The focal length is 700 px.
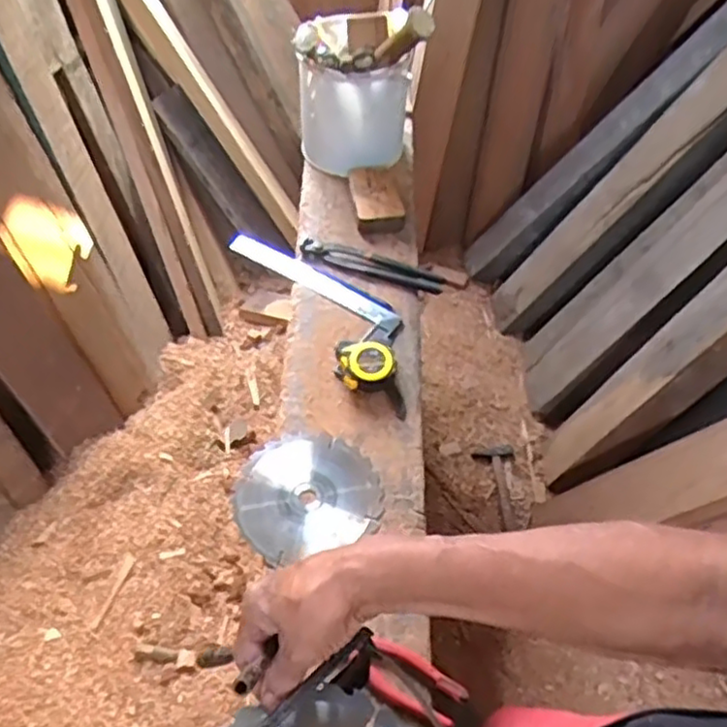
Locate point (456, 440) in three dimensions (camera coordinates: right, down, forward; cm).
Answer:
(20.1, 16.8, 152.8)

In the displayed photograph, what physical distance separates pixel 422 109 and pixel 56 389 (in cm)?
92.6

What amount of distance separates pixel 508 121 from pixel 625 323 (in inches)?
18.92

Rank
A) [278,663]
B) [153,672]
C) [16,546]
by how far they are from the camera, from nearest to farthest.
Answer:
[278,663] < [153,672] < [16,546]

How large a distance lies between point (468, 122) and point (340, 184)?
1.676 feet

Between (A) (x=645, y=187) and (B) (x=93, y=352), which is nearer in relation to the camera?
(B) (x=93, y=352)

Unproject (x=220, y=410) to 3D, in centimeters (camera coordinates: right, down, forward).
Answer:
(-25.7, 8.4, 126.2)

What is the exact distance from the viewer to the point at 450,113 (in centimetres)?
146.9

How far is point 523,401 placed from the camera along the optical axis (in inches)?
62.32

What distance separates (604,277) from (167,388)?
881 mm

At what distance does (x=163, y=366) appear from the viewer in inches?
51.10

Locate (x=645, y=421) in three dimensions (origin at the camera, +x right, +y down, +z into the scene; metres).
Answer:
(0.506, 0.104, 1.261)

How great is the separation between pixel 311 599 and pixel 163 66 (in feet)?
4.13

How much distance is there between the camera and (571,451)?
142.3cm

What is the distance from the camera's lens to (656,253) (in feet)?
4.41

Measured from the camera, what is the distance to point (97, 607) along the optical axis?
97.8 cm

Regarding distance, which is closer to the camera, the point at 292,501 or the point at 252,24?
the point at 292,501

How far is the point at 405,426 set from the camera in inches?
33.81

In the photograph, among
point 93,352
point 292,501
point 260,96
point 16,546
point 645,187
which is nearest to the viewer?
point 292,501

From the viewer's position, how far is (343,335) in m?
0.94

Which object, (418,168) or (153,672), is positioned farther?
(418,168)

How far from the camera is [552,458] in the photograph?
1.48 meters

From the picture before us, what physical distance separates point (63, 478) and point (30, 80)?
1.936ft
